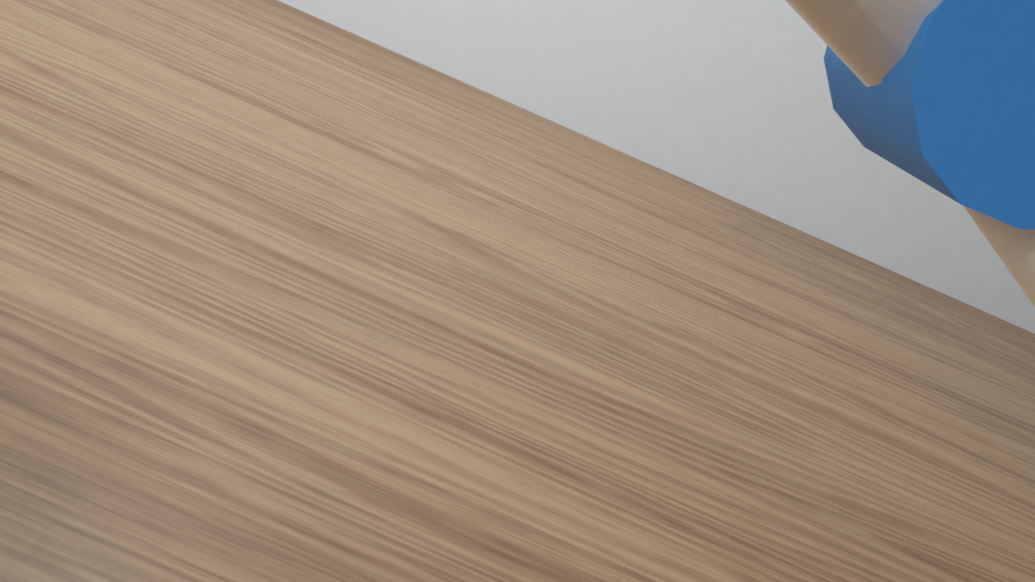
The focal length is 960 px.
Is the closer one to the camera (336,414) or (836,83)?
(836,83)

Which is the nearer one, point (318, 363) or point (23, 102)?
point (318, 363)

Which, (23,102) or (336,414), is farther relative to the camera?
(23,102)

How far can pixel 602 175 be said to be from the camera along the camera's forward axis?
5.707 feet

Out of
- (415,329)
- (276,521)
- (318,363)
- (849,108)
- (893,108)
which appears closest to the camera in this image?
(893,108)

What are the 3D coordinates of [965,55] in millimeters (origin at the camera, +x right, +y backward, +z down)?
(91, -195, -48)

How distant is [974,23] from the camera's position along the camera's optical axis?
0.633 ft

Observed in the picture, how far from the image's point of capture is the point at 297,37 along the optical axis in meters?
1.77

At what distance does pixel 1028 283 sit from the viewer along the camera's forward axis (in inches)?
8.77

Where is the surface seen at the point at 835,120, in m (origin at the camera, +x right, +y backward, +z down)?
(0.672, -2.019, -0.361)

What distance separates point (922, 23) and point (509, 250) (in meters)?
0.89

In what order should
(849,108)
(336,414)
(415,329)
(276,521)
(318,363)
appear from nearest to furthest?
(849,108) < (276,521) < (336,414) < (318,363) < (415,329)

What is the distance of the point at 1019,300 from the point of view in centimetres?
207.9

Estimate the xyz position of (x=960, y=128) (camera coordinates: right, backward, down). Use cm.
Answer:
(9.3, -20.0, -3.4)

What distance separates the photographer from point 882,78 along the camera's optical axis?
215mm

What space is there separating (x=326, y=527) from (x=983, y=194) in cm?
38.3

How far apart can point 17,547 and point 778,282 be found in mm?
1271

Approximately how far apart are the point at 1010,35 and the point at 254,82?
124.2cm

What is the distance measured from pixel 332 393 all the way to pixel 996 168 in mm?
489

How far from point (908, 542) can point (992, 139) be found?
2.189ft

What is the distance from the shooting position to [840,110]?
26.1 cm

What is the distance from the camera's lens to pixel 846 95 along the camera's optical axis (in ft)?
0.82

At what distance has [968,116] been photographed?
19.9 centimetres
